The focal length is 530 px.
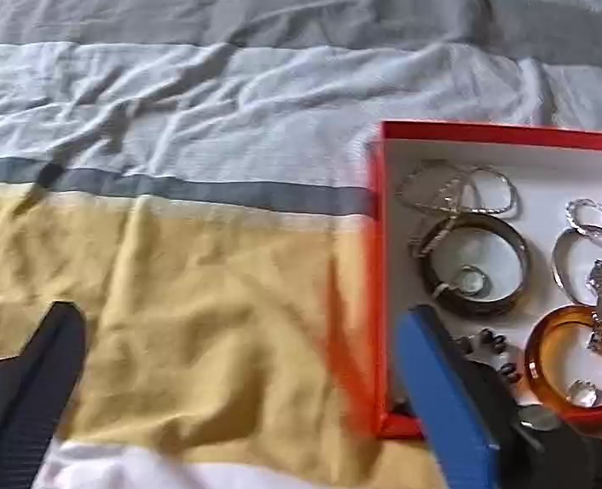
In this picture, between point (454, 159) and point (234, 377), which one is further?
point (454, 159)

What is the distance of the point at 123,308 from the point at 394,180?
7.95 inches

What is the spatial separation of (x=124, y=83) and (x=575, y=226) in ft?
1.296

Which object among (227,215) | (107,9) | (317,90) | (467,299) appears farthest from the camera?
(107,9)

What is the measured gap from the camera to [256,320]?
29.7 centimetres

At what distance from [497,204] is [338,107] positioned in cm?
15.1

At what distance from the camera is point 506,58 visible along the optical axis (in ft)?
1.495

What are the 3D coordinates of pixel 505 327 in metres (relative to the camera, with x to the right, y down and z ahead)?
(0.124, 0.052, 0.301)

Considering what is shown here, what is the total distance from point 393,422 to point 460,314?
9.2cm

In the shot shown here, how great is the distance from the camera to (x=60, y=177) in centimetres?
36.9

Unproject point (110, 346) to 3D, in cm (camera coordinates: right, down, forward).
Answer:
(-10.8, 6.2, 28.8)

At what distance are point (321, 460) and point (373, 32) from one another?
0.397m

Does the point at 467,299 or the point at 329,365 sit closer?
the point at 329,365

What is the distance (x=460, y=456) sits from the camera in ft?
0.278

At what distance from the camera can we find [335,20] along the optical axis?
0.502 meters

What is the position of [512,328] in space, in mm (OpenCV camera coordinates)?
(128, 53, 301)

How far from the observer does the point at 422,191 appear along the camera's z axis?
362 millimetres

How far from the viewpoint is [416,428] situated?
245 mm

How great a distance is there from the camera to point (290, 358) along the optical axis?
284 millimetres

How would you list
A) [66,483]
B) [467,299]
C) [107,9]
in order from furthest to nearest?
1. [107,9]
2. [467,299]
3. [66,483]

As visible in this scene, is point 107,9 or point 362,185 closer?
point 362,185

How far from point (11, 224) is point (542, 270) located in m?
0.368

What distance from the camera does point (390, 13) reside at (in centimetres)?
51.1
